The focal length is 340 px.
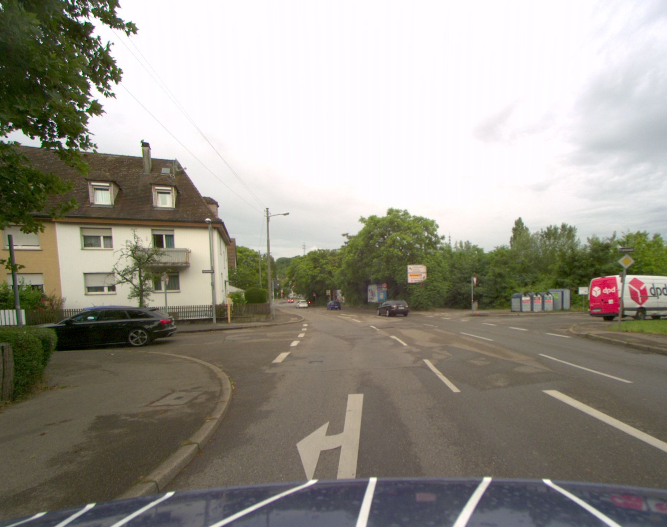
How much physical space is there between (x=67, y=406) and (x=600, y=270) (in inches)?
1486

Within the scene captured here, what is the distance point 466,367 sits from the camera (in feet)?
25.3

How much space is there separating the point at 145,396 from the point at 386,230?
3557 centimetres

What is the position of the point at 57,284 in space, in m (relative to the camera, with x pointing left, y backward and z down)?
(16.72, -23.20, 1.49)

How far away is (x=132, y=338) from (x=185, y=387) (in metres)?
7.65

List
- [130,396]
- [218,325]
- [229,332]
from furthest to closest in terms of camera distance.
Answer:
[218,325]
[229,332]
[130,396]

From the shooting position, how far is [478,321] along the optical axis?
21757 mm

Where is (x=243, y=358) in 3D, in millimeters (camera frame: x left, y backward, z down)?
(2596, -10216, 2877)

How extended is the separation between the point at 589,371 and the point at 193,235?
24.1m

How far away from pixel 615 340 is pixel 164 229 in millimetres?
25672

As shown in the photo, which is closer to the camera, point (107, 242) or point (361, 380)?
point (361, 380)

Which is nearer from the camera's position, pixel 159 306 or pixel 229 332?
pixel 229 332

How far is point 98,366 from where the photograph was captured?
30.2 feet

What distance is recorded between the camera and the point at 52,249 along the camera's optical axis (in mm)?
23226

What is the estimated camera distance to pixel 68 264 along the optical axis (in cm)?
2341

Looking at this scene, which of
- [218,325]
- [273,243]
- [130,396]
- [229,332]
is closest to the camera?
[130,396]

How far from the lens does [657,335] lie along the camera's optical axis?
10336 millimetres

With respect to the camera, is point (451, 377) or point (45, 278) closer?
point (451, 377)

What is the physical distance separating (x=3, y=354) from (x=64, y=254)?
2153 cm

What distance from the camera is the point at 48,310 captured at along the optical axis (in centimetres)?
2128

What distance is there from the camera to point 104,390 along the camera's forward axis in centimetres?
667

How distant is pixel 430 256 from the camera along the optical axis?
3556 centimetres

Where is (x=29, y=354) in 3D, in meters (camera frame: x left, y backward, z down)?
(4.63, -5.71, 1.46)
